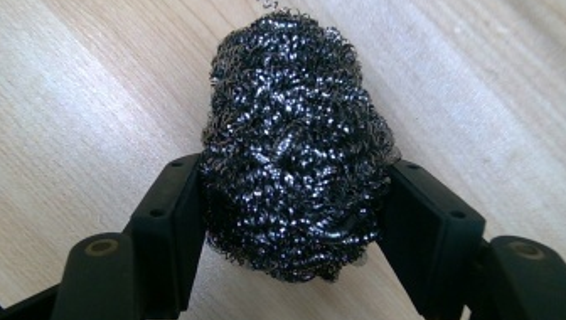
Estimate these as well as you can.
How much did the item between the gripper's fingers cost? The photo doesn't show what it cost, so I can't tell.
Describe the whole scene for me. A shiny tangle of dark metal wire, which looks like a scourer, sits between the two black fingers of a gripper. Below it is a pale surface with a wood grain. Nothing else is clearly in view.
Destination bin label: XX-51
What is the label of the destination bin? It's XX-51.
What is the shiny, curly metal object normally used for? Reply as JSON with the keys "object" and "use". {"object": "metal scourer", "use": "scrubbing stuck-on food and grime off pots and pans"}
Roughly how far is the spot at pixel x=533, y=160 from the steel wool scourer located at x=295, y=145 in the actual scene? 0.098 m.
Depth reading at the spot at pixel x=533, y=160? 0.130 m.
Does the light wooden table located at x=48, y=127 lie farther from the camera than the steel wool scourer located at x=295, y=145? Yes or no? Yes.
Distance from camera to the spot at pixel x=34, y=268 minus distance to the spot at pixel x=187, y=248: what is it? 0.050 m.
